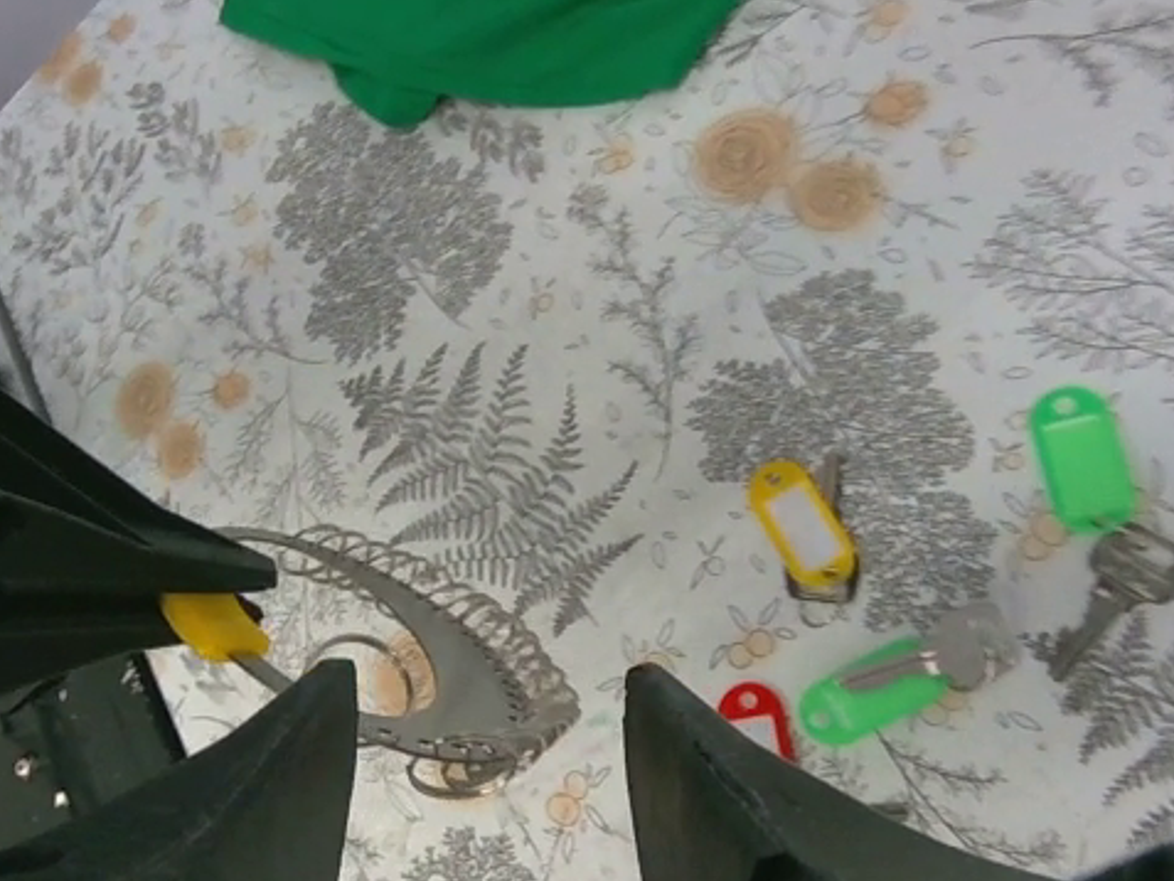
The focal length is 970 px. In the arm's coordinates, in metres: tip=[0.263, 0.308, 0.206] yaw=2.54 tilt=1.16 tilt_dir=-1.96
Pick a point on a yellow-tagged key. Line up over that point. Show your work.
Yellow-tagged key: pixel (815, 550)
Where the gripper would land: (751, 744)
Gap right in the image ≈ 0.026 m
Gap up in the image ≈ 0.063 m
Image right, in the arm's axes = (cos(yaw), sin(yaw)) = (cos(2.54), sin(2.54)) = (-0.824, 0.566)
Image up, in the arm's axes = (-sin(yaw), cos(yaw)) = (-0.566, -0.824)
Move = gap right × image right + gap up × image up = 0.026 × (-0.824, 0.566) + 0.063 × (-0.566, -0.824) = (-0.057, -0.037) m
Target = tip + move = (0.263, 0.308) + (-0.057, -0.037) = (0.206, 0.271) m
Distance to move = √((-0.057)² + (-0.037)²) = 0.068 m
Lined up before the move (within 0.02 m)? 0.068 ≥ 0.02, so no
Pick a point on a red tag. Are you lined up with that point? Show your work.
Red tag: pixel (749, 700)
Where the gripper would land: (751, 744)
Gap right in the image ≈ 0.001 m
Gap up in the image ≈ 0.015 m
Image right, in the arm's axes = (cos(yaw), sin(yaw)) = (cos(2.54), sin(2.54)) = (-0.824, 0.566)
Image up, in the arm's axes = (-sin(yaw), cos(yaw)) = (-0.566, -0.824)
Move = gap right × image right + gap up × image up = 0.001 × (-0.824, 0.566) + 0.015 × (-0.566, -0.824) = (-0.009, -0.012) m
Target = tip + move = (0.263, 0.308) + (-0.009, -0.012) = (0.254, 0.296) m
Distance to move = √((-0.009)² + (-0.012)²) = 0.015 m
Lined up (within 0.02 m)? 0.015 < 0.02, so yes
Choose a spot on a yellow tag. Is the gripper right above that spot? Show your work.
Yellow tag: pixel (207, 623)
Where the gripper would land: (751, 744)
Gap right in the image ≈ -0.068 m
Gap up in the image ≈ 0.016 m
Image right, in the arm's axes = (cos(yaw), sin(yaw)) = (cos(2.54), sin(2.54)) = (-0.824, 0.566)
Image up, in the arm's axes = (-sin(yaw), cos(yaw)) = (-0.566, -0.824)
Move = gap right × image right + gap up × image up = -0.068 × (-0.824, 0.566) + 0.016 × (-0.566, -0.824) = (0.047, -0.052) m
Target = tip + move = (0.263, 0.308) + (0.047, -0.052) = (0.310, 0.256) m
Distance to move = √(0.047² + (-0.052)²) = 0.070 m
Lined up (within 0.02 m)? 0.070 ≥ 0.02, so no
